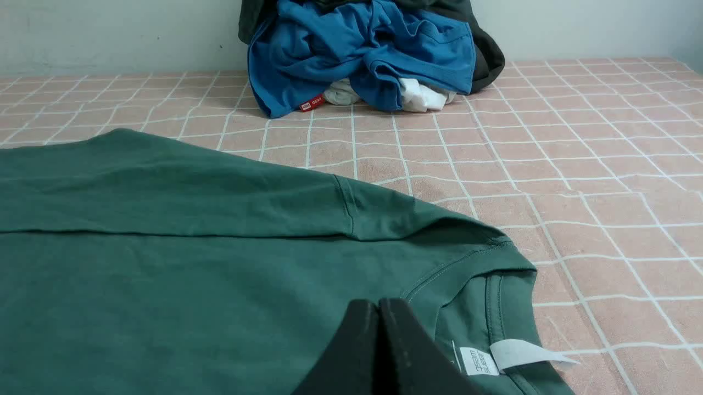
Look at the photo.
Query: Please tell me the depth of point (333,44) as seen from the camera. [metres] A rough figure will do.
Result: Looks like 0.60 m.
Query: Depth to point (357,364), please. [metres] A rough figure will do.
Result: About 0.08 m.
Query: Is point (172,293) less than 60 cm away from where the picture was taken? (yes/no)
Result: yes
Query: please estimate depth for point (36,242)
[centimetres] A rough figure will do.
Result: About 40 cm.
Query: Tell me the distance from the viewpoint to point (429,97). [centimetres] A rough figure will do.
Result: 62 cm.
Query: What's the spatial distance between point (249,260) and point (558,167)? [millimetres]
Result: It's about 323 mm.
